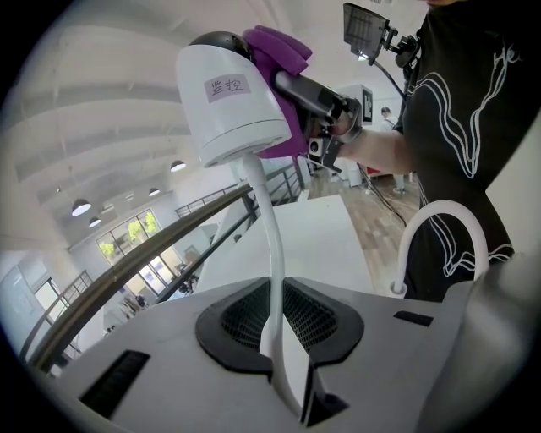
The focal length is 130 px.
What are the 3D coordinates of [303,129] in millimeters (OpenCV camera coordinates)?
(43, -127, 168)

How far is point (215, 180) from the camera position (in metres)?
5.198

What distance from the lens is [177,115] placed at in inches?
106.58

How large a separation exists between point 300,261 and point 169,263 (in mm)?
7882

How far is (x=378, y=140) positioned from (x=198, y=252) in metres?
7.310

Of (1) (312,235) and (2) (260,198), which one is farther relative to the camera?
(1) (312,235)

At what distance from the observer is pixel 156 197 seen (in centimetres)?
517.9

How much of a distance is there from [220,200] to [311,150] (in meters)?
0.721

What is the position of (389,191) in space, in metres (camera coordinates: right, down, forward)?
(2.546, -0.522, 2.261)

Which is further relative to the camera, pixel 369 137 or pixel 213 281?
pixel 213 281

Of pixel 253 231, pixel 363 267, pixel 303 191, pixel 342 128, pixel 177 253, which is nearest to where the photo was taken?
pixel 342 128

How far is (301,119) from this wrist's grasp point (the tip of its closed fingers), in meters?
0.201

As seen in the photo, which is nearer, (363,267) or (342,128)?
(342,128)

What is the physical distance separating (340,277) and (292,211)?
1.987 feet

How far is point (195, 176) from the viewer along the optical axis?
17.159 feet

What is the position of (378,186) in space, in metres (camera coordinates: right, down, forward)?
(2.601, -0.719, 2.666)

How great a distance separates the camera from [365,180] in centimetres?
310.8

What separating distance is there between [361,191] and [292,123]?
11.004 feet

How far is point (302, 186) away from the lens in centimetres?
412.6

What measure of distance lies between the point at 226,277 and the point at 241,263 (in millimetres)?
92

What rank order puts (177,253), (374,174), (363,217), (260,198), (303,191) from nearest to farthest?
(260,198), (363,217), (374,174), (303,191), (177,253)

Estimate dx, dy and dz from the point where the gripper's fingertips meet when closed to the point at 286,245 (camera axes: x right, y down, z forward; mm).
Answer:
(41, 82, 440)

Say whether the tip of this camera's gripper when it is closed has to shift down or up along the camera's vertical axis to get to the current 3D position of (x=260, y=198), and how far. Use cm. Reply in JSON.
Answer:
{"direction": "up", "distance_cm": 6.7}

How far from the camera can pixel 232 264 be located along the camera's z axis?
1.818 ft

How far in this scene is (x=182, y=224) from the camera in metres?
0.555

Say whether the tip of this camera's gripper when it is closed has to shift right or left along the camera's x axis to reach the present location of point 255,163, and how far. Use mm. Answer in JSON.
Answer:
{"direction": "left", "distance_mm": 24}

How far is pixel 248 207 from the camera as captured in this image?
3.632 ft
